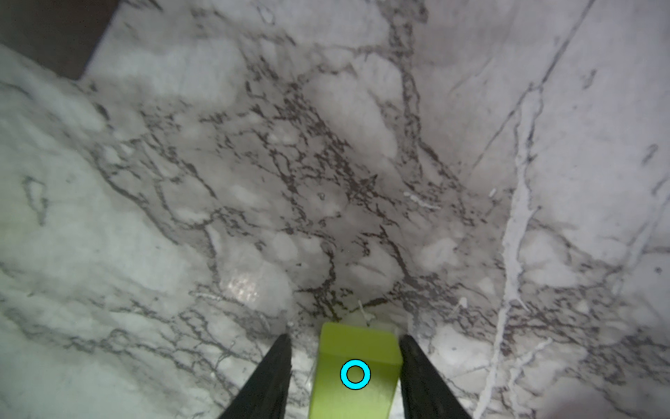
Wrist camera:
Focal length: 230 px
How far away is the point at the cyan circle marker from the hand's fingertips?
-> 1.6 cm
